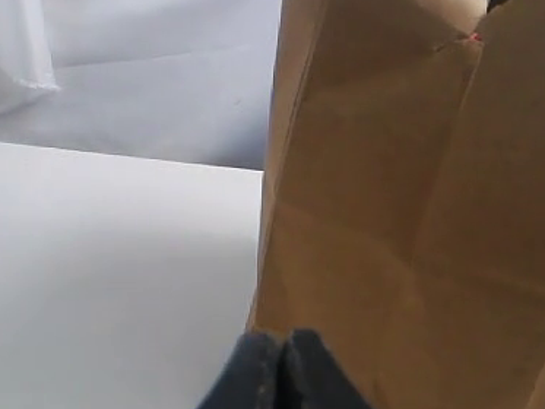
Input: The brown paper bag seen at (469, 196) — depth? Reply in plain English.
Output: Looks like 0.302 m.
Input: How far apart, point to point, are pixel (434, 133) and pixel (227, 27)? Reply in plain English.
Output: My estimate is 0.539 m.
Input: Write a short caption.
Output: A tall, creased brown paper bag stands on a white table in front of a gripper.
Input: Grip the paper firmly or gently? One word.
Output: Gently
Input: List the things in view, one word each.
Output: Bag, table, sheeting, gripper
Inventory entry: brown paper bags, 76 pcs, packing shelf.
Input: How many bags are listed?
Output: 76 pcs
